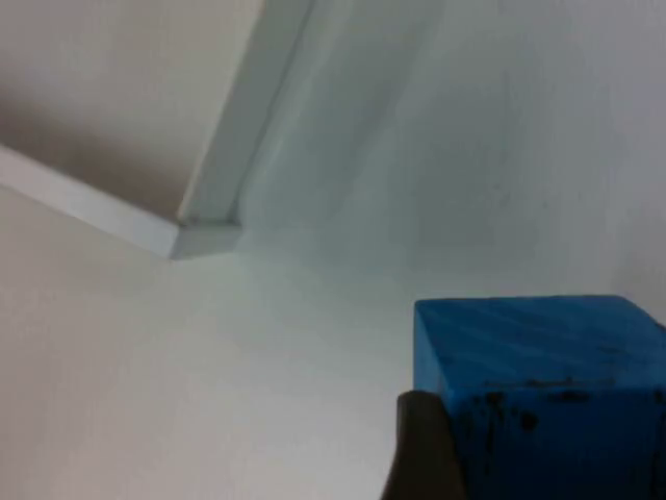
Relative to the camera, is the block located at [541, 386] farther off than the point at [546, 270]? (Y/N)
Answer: N.
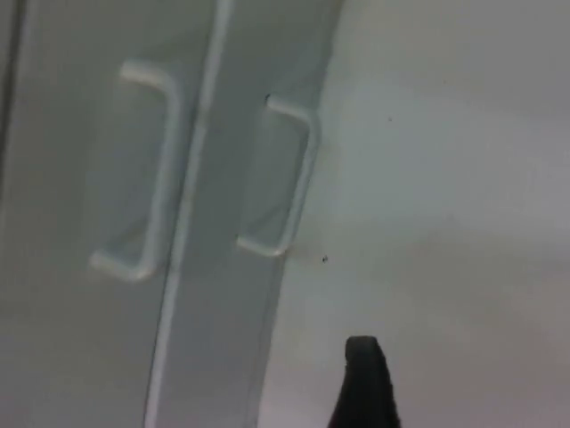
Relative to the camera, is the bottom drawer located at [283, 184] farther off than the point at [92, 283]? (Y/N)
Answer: Y.
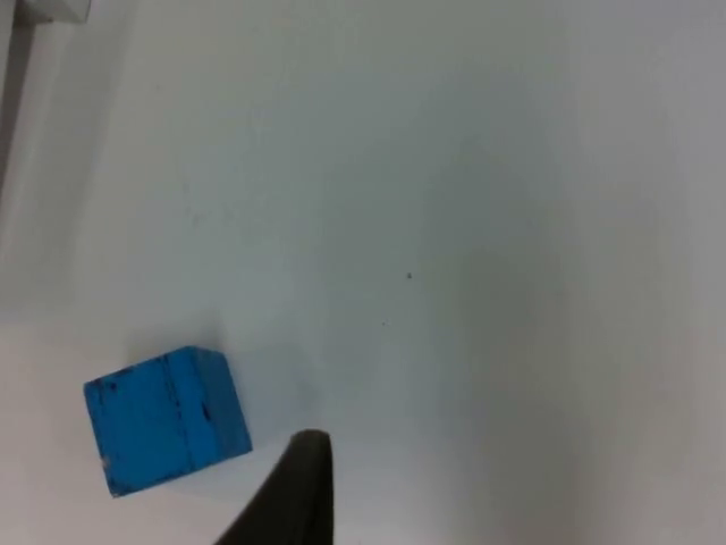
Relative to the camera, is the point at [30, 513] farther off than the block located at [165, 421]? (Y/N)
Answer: Y.
